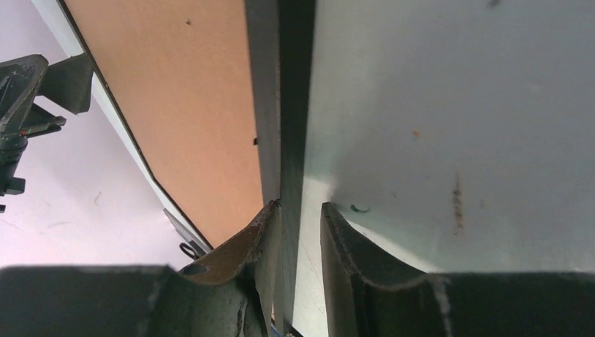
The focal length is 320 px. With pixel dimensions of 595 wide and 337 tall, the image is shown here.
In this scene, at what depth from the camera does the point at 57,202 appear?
74.5 centimetres

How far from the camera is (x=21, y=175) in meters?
0.697

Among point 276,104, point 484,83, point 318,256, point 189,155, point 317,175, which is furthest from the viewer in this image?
point 189,155

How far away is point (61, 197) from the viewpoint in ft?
2.455

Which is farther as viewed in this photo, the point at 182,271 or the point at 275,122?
the point at 275,122

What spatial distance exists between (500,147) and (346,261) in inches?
1.79

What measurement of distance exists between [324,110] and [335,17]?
1.27 inches

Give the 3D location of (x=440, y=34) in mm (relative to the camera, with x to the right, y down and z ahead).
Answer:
(31, -29, 69)

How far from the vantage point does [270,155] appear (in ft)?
0.465

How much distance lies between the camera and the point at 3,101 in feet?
1.017

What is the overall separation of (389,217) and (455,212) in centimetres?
2.9

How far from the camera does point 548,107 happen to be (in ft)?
0.198

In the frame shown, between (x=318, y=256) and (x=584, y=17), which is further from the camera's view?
(x=318, y=256)

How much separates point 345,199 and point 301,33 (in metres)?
0.070

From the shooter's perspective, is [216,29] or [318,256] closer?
[216,29]

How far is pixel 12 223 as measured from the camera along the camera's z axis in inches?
27.65

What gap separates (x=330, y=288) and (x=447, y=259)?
0.136 ft

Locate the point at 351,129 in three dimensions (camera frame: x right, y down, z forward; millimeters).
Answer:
(18, -13, 106)

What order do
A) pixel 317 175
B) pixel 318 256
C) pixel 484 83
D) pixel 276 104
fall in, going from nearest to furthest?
pixel 484 83 → pixel 276 104 → pixel 317 175 → pixel 318 256

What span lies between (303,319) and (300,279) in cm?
9.3

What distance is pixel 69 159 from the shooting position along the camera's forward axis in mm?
744

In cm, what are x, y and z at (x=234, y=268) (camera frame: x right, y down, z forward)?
(-1.5, 2.3, 7.3)

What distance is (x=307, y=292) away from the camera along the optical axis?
9.76 inches
